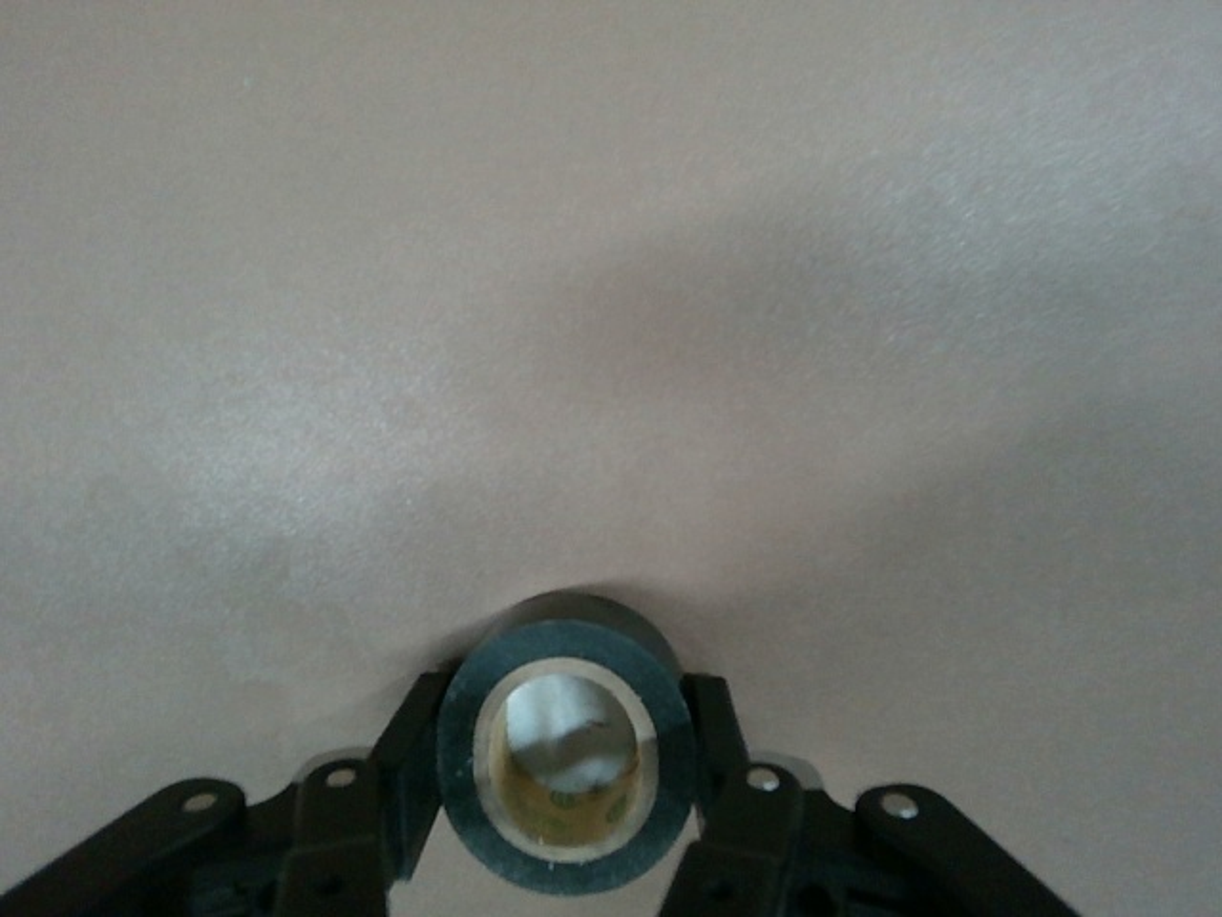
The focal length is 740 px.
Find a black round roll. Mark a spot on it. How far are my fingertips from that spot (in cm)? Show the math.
Where the fingertips would meet: at (570, 746), depth ≈ 16.4 cm
Black round roll: at (566, 746), depth ≈ 15.3 cm
Ahead = object depth - fingertip depth = 15.3 - 16.4 = -1.1 cm
Right of the fingertips ≈ 0.0 cm
Down from the fingertips ≈ -0.5 cm
Distance = √(ahead² + right² + down²) = √((-1.1)² + 0.0² + (-0.5)²) = 1.2 cm
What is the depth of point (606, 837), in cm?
13.8
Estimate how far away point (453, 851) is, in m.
0.16
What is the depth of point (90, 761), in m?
0.16
